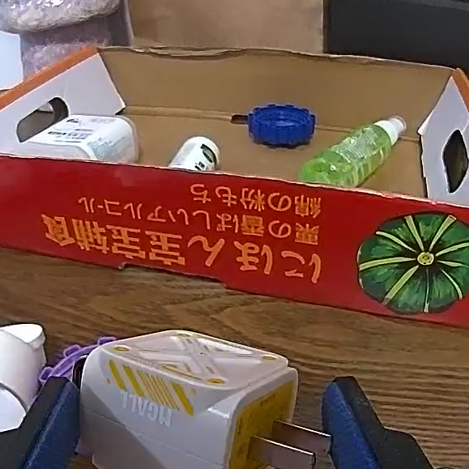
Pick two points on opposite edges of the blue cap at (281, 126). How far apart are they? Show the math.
Physical size ≈ 5.4 cm
Edge pixels: (246, 126), (315, 126)
Size in the image = 315 - 246 = 69 px
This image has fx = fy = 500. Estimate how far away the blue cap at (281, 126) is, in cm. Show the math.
Distance from the camera = focal length * physical size / size in the image = 500 * 5.4 / 69 = 39.1 cm
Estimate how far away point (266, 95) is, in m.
0.409
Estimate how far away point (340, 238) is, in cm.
21.1
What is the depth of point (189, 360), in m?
0.108
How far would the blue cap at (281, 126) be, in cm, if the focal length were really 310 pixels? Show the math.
Distance from the camera = focal length * physical size / size in the image = 310 * 5.4 / 69 = 24.3 cm
